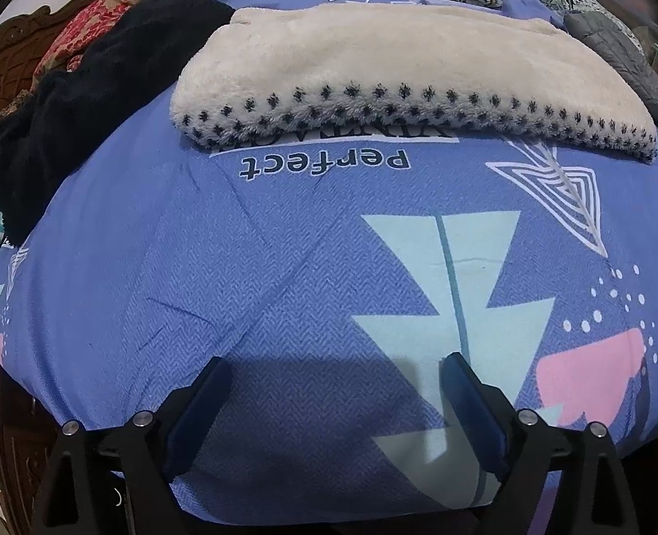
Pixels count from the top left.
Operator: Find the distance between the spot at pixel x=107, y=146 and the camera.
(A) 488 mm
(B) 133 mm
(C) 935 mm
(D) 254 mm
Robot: (D) 254 mm
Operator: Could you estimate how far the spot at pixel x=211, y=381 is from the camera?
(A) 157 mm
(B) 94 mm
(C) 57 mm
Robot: (B) 94 mm
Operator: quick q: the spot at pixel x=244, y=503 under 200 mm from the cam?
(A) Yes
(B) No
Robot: (A) Yes
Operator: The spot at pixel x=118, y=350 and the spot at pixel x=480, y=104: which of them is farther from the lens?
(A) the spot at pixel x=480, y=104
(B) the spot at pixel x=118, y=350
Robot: (A) the spot at pixel x=480, y=104
